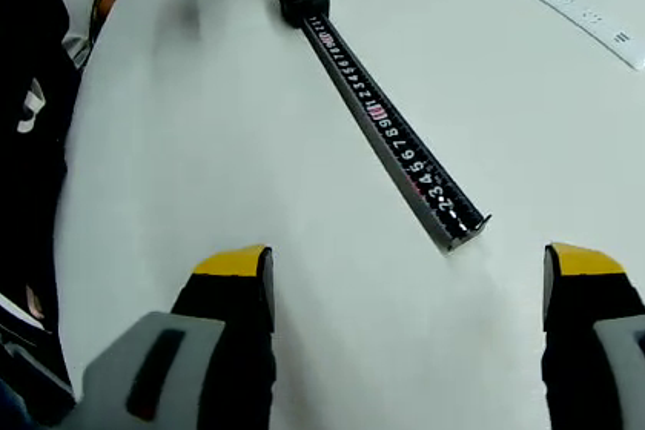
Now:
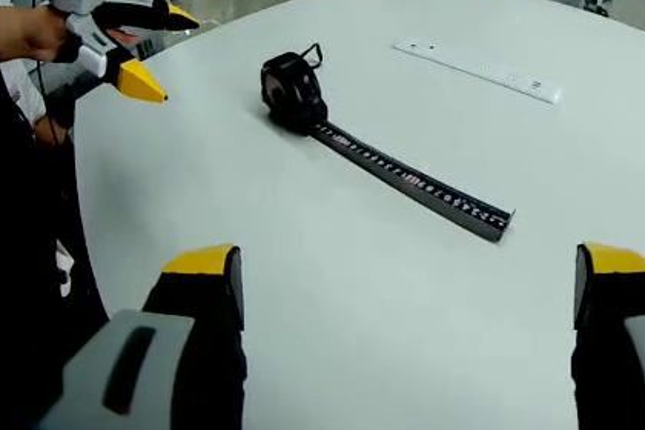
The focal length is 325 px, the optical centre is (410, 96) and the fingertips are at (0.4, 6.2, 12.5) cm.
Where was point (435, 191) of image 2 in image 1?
[397, 139]
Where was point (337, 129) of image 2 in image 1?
[329, 27]
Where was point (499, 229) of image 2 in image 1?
[456, 235]
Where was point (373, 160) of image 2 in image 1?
[347, 73]
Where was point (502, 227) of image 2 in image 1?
[463, 233]
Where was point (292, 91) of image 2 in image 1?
out of view
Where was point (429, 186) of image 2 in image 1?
[393, 129]
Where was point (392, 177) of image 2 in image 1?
[354, 100]
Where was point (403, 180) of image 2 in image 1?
[365, 110]
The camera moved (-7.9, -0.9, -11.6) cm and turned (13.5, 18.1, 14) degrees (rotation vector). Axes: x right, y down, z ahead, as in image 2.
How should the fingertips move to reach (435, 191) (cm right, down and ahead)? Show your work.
Match in image 1: (397, 139)
Lens distortion: small
Corrected for the turn = (397, 139) rotated by (-13.5, -18.1, -14) degrees = (308, 242)
Parallax in x = 308 - 435 = -127 px
Pixels from centre = 308 - 410 = -102 px
Depth = (focal length × move right - pixels from centre × move ahead) / parallax = (325 × (-7.9) - (-102) × (-11.6)) / (-127) = (-2567.5 - 1183.2) / (-127) = -3750.7 / (-127) = 29.5 cm
Right of the camera ≈ 2.3 cm
Down from the camera ≈ 8.9 cm
From the fingertips = (right, down, depth) - fingertips = (2.3, 8.9, 29.5) - (0.4, 6.2, 12.5) = (1.9, 2.7, 17.0) cm
Between the fingers? no
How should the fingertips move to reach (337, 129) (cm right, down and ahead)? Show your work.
Match in image 1: (329, 27)
Lens distortion: small
Corrected for the turn = (329, 27) rotated by (-13.5, -18.1, -14) degrees = (202, 138)
Parallax in x = 202 - 337 = -135 px
Pixels from centre = 202 - 410 = -208 px
Depth = (focal length × move right - pixels from centre × move ahead) / parallax = (325 × (-7.9) - (-208) × (-11.6)) / (-135) = (-2567.5 - 2412.8) / (-135) = -4980.3 / (-135) = 36.9 cm
Right of the camera ≈ -8.6 cm
Down from the camera ≈ 3.9 cm
From the fingertips = (right, down, depth) - fingertips = (-8.6, 3.9, 36.9) - (0.4, 6.2, 12.5) = (-9.0, -2.3, 24.4) cm
Between the fingers? no
